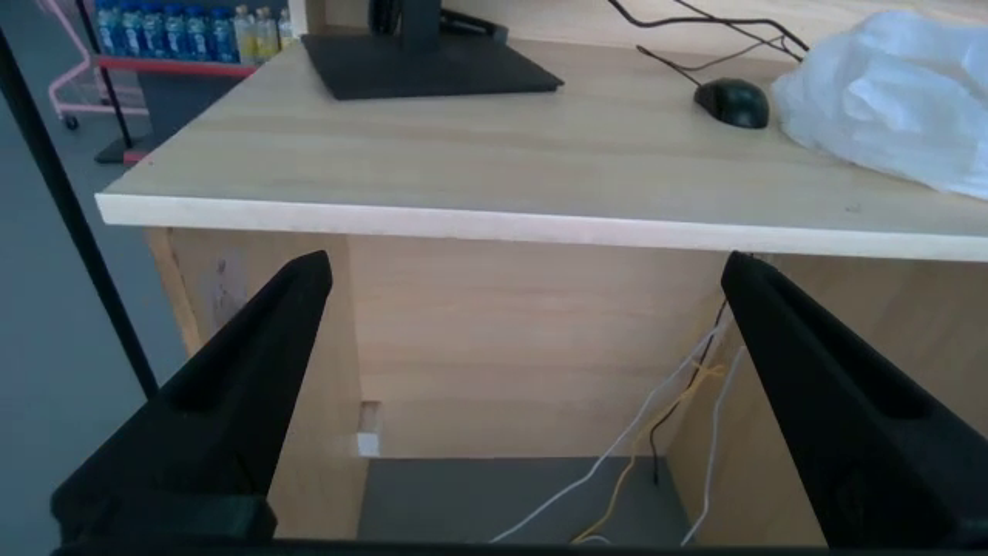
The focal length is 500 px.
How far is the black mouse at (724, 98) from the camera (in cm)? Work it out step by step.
Physical size ≈ 7.0 cm
Edge pixels: (697, 89), (768, 113)
Apparent size = sqrt((768 - 697)^2 + (113 - 89)^2) = 75 px
Distance from the camera = focal length * physical size / apparent size = 500 * 7.0 / 75 = 46.7 cm
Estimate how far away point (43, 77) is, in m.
1.956
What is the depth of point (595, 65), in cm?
55.2
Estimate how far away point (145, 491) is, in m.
0.064
